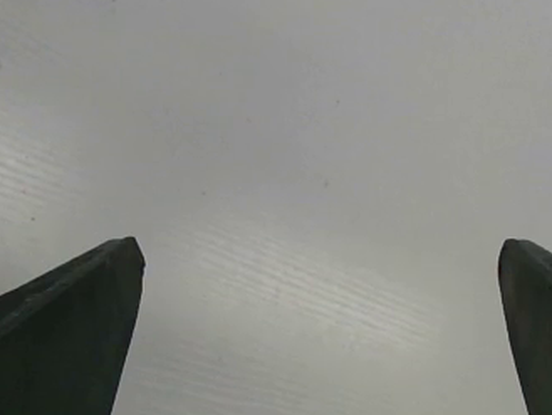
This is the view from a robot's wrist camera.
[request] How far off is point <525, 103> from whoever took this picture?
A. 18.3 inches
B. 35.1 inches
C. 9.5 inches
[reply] A
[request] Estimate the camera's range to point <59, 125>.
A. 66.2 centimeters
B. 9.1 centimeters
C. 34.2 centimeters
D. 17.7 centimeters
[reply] C
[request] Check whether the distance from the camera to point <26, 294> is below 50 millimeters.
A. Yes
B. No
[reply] B
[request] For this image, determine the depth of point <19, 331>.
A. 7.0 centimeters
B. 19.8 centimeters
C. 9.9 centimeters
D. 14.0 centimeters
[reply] C
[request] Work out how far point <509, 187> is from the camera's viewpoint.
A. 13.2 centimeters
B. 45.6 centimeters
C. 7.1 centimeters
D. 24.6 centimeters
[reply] B
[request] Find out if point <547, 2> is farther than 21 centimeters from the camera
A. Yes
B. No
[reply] A
